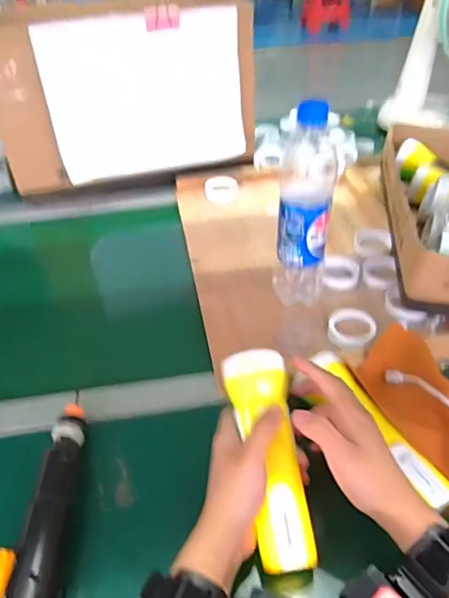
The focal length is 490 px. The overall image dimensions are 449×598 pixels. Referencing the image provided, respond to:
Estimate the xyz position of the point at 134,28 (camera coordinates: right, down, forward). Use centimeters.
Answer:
(-12.9, -38.6, 74.4)

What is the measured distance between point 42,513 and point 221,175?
25.34 inches

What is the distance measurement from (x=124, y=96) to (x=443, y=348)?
59.4 cm

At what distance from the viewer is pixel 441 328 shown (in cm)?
56.1

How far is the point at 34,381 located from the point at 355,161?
86.2 cm

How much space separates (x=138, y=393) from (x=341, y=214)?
1.451 ft

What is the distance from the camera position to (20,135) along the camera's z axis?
0.803 m

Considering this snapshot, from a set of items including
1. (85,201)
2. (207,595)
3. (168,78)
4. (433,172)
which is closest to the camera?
(207,595)

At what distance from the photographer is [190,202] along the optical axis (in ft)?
2.721

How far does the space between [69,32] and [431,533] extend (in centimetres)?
74.8

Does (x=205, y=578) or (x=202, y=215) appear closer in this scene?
(x=205, y=578)

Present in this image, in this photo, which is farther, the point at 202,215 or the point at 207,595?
the point at 202,215

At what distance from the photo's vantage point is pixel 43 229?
1.016 meters

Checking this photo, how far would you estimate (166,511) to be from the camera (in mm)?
416

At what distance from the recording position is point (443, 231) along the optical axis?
1.891 ft

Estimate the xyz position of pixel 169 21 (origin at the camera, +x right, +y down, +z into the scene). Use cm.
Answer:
(-8.0, -40.1, 75.3)

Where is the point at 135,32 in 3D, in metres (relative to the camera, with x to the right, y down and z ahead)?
(-0.128, -0.383, 0.748)

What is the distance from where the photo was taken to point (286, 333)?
0.585 meters

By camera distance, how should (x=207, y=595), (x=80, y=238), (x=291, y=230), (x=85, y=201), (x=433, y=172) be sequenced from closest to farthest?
(x=207, y=595) → (x=291, y=230) → (x=433, y=172) → (x=85, y=201) → (x=80, y=238)

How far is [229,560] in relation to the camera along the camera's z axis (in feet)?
1.099

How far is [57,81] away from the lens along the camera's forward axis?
0.738 metres

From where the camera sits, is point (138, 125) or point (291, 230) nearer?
point (291, 230)

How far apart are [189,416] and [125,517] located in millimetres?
114
